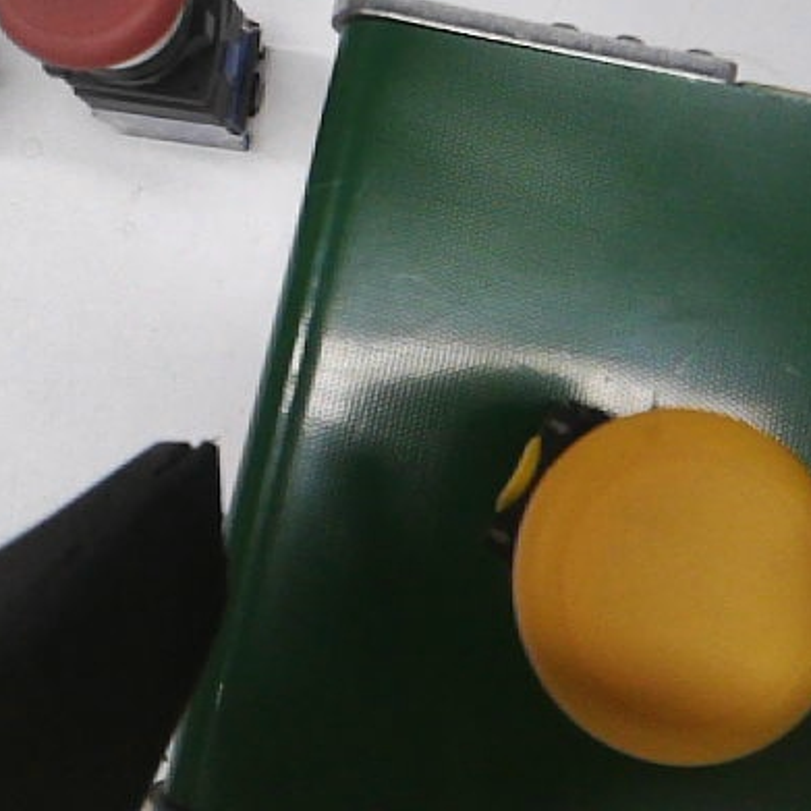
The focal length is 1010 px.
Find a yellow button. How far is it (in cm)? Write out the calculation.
Position in the image: (683, 577)
Edges: (682, 411), (682, 764)
Apparent size = 764 − 411 = 353 px
True size ≈ 3.7 cm
Depth = focal length × true size ÷ apparent size = 1010 × 3.7 ÷ 353 = 10.6 cm
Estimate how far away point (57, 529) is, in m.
0.09
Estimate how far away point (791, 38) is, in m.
0.27
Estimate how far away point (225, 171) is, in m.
0.26
